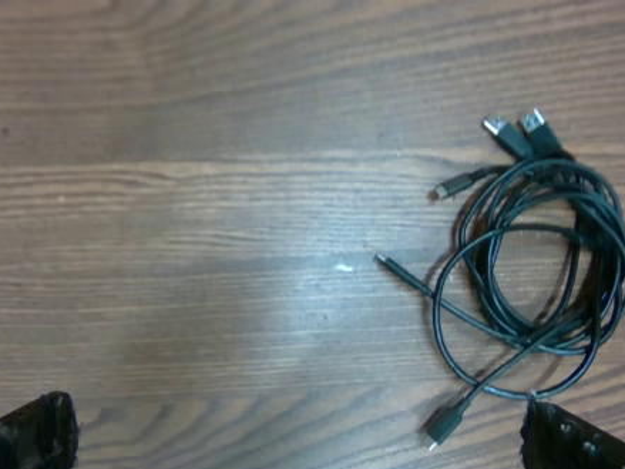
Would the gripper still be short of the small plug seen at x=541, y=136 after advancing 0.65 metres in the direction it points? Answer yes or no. no
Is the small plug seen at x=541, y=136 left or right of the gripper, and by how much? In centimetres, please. That's 16.8 centimetres to the right.
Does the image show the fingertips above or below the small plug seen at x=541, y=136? The fingertips appear below the small plug seen at x=541, y=136 in the image.
